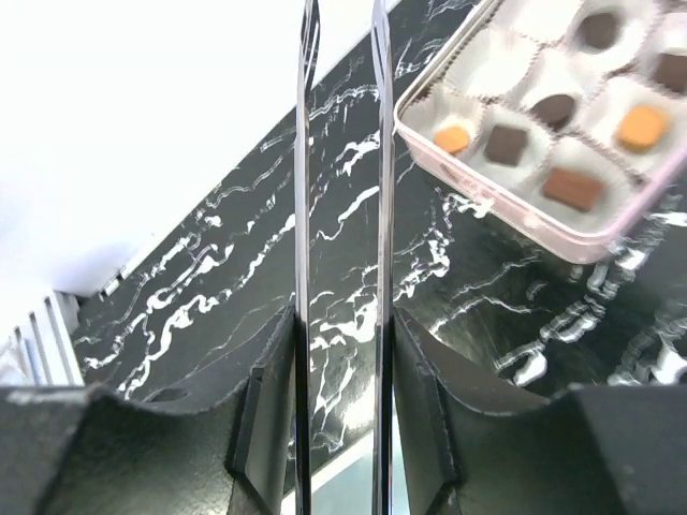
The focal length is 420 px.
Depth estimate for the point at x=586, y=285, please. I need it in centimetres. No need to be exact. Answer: ~29 centimeters
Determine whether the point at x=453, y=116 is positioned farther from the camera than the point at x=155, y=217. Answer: No
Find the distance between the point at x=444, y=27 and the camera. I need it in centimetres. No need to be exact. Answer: ~40 centimeters
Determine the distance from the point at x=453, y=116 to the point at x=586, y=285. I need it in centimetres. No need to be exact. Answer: ~16 centimeters
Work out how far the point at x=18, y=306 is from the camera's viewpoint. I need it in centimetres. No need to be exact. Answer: ~52 centimeters
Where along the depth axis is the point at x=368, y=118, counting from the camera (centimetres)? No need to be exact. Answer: ~41 centimeters
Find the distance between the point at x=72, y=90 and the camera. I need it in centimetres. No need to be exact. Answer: ~38 centimeters
